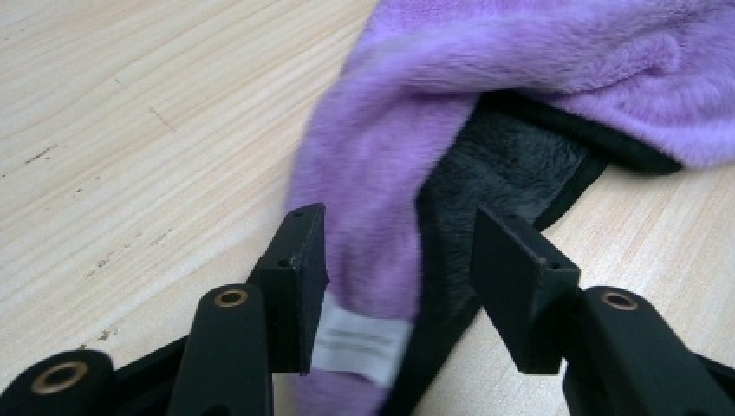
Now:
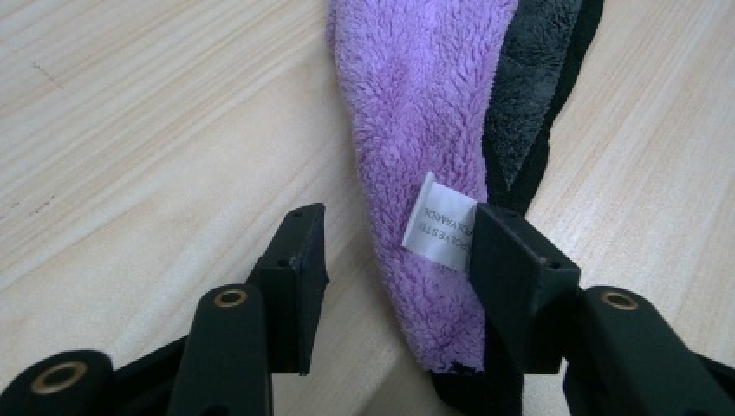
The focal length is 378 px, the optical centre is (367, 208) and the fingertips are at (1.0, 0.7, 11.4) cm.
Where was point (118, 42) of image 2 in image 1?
[222, 92]
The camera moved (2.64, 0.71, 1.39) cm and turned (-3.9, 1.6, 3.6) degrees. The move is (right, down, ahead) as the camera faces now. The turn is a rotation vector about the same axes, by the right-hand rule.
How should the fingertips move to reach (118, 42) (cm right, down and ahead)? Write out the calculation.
Same point in image 1: (222, 92)
Lens distortion: small
With the camera's turn undone = (222, 92) rotated by (3.9, -1.6, -3.6) degrees = (198, 72)
Disparity in x = 198 - 118 = 80 px
Pixels from centre = 198 - 367 = -169 px
Depth = (focal length × move right - pixels from centre × move ahead) / disparity = (378 × 2.64 - (-169) × 1.39) / 80 = (997.92 - (-234.91)) / 80 = 1232.83 / 80 = 15.4 cm
Right of the camera ≈ -10.3 cm
Down from the camera ≈ -6.9 cm
Offset = (right, down, depth) - fingertips = (-10.3, -6.9, 15.4) - (1.0, 0.7, 11.4) = (-11.3, -7.6, 4.0) cm
Between the fingers? no
